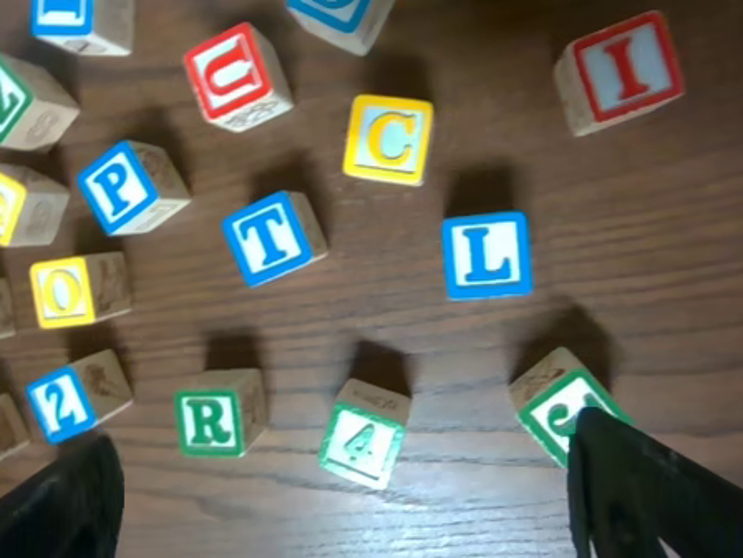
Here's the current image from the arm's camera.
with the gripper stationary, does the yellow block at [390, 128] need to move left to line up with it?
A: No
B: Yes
B
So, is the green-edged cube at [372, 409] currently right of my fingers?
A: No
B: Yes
B
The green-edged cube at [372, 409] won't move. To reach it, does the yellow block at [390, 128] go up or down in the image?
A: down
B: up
A
